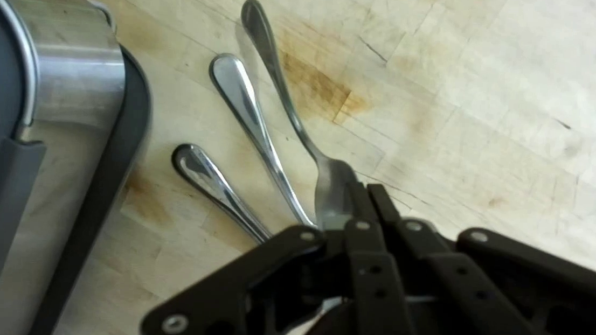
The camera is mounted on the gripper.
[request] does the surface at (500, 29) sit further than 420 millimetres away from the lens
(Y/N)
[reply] N
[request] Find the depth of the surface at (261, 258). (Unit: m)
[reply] Around 0.11 metres
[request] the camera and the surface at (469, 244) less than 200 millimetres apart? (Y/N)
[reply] Y
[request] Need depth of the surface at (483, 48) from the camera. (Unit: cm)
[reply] Around 24 centimetres
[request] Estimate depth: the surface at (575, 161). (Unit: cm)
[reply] Around 24 centimetres
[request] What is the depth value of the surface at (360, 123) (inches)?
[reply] Around 10 inches
